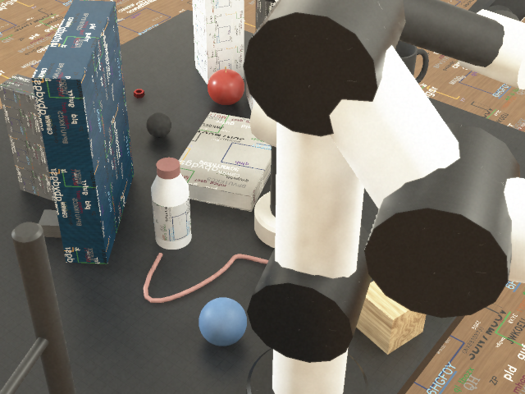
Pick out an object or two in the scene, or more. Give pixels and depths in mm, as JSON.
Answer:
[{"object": "book", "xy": [225, 162], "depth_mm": 1221}]

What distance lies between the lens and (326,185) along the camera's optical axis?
678 millimetres

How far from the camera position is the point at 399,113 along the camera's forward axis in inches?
23.41

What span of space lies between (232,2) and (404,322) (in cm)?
65.7

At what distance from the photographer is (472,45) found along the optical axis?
3.351 ft

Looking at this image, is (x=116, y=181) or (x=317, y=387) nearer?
(x=317, y=387)

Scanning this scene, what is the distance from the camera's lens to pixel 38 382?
3.070ft

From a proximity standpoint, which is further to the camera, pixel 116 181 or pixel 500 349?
pixel 500 349

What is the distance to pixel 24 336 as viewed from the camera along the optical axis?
3.243ft

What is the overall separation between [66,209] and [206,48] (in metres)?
0.480

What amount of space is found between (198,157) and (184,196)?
17.2cm

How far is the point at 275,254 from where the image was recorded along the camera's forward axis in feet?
2.527

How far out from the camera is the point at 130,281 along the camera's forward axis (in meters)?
1.063

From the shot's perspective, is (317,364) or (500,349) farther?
(500,349)

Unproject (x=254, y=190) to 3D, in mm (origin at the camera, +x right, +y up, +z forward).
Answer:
(-11, 10, 1173)

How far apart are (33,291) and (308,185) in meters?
0.258

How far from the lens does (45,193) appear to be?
46.77 inches

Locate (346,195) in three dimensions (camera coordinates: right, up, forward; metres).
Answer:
(0.070, 0.001, 0.692)
